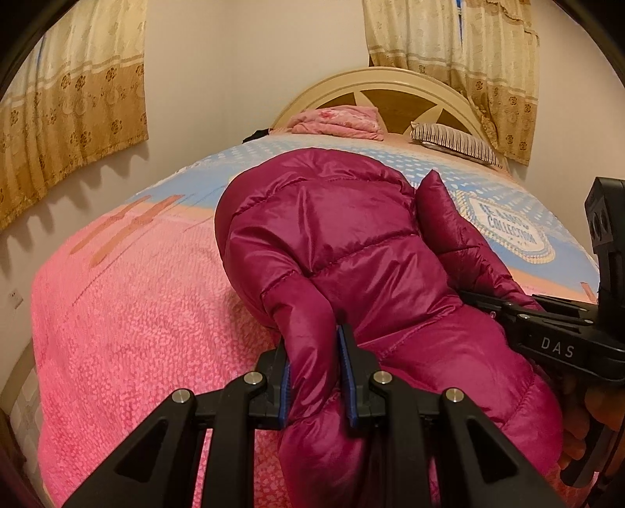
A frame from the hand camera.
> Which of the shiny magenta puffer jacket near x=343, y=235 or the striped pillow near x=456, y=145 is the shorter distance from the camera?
Pretty sure it's the shiny magenta puffer jacket.
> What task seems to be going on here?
Handling or folding a garment on a bed
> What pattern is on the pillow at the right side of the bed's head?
Stripes
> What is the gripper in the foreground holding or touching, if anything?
It is gripping a shiny magenta padded garment.
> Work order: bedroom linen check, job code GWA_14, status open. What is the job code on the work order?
GWA_14
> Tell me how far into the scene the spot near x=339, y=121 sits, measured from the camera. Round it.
About 48 inches from the camera.
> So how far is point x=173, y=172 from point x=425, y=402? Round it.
Best guess: 76 inches.
